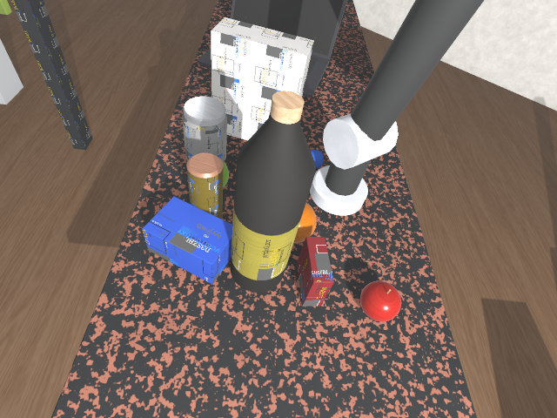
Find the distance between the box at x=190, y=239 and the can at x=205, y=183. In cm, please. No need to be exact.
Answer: 8 cm
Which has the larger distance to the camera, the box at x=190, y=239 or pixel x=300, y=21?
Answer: Pixel x=300, y=21
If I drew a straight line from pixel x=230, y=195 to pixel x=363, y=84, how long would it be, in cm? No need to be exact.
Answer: 59 cm
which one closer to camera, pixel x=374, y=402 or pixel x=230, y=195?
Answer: Pixel x=374, y=402
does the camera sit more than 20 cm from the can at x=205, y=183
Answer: Yes
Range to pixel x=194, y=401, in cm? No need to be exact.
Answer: 42 cm
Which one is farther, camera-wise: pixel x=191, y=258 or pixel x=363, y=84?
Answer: Pixel x=363, y=84
